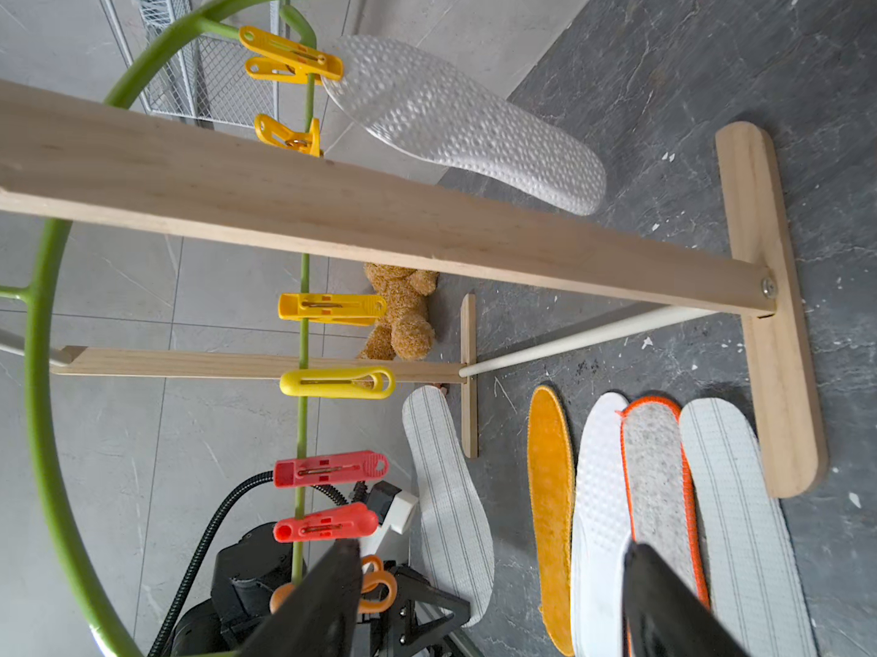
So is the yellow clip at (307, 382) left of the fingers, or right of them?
left
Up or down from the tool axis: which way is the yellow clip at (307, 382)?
down
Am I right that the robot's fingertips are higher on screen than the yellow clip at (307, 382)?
no
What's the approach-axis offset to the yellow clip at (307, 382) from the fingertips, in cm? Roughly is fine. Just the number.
12
